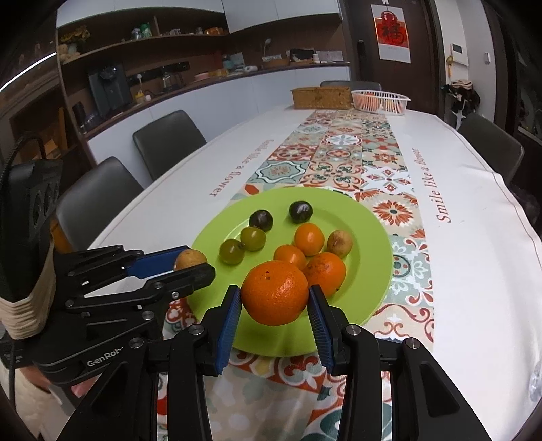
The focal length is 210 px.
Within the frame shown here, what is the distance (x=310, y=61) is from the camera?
4.488 ft

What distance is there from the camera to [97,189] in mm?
582

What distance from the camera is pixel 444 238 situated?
20.0 cm

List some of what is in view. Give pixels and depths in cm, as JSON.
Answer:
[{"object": "large orange", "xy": [274, 292], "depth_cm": 10.3}, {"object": "green plate", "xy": [369, 271], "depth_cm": 17.7}]

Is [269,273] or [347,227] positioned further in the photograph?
[347,227]

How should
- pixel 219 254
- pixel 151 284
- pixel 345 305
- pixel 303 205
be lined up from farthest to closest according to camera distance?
1. pixel 303 205
2. pixel 219 254
3. pixel 345 305
4. pixel 151 284

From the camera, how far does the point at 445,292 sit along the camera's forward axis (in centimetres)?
15.4

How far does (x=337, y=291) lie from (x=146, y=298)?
153mm

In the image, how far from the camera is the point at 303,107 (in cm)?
80.8

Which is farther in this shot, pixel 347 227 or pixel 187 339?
pixel 347 227

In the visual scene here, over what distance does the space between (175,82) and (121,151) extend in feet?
2.935

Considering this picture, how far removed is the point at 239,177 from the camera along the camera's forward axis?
394 mm

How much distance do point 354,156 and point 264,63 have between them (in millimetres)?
1906

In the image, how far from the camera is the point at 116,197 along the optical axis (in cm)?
64.1

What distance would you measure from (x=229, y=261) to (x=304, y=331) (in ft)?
0.356

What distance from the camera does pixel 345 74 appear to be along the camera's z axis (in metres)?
1.295

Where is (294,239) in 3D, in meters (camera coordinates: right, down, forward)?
(0.020, 0.006, 0.209)

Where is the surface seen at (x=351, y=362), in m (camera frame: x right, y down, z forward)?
(0.028, 0.046, 0.061)
